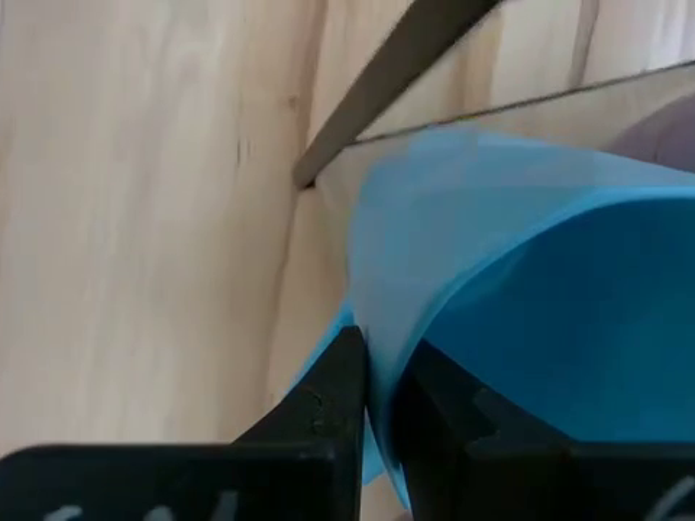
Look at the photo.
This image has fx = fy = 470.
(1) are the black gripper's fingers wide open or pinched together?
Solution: pinched together
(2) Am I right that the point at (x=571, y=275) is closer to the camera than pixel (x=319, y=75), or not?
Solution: yes
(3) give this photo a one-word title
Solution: grasping
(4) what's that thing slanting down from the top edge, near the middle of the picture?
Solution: it's a flat, grey-brown strip with a rounded end, though i can't tell what it's part of.
